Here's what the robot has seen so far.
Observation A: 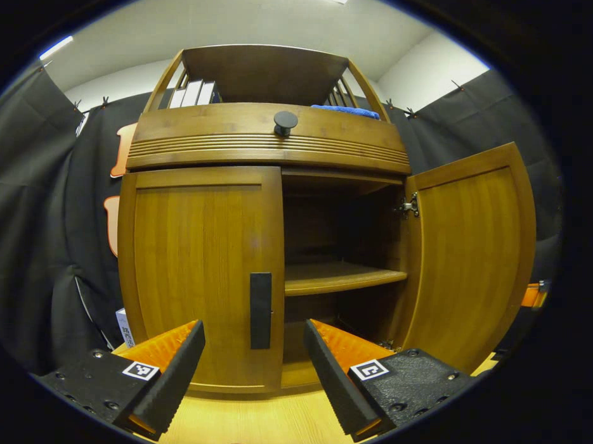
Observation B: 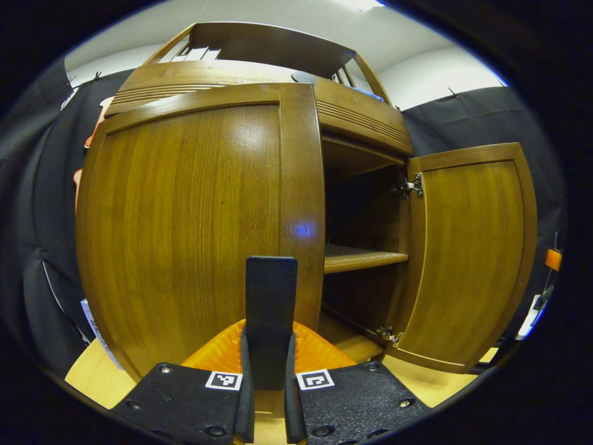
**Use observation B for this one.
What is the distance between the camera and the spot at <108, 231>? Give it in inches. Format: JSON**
{"value_in": 5.3}

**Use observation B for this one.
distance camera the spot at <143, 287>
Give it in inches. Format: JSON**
{"value_in": 5.7}

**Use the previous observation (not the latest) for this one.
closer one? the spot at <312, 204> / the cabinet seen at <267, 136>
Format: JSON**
{"value": "cabinet seen at <267, 136>"}

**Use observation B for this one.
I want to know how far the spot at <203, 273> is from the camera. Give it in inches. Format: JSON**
{"value_in": 5.9}

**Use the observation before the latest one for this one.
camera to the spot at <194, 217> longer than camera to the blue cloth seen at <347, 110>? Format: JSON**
{"value": false}

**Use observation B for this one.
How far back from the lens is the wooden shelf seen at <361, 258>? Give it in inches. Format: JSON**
{"value_in": 12.5}

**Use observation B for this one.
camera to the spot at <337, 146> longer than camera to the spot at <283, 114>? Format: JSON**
{"value": true}

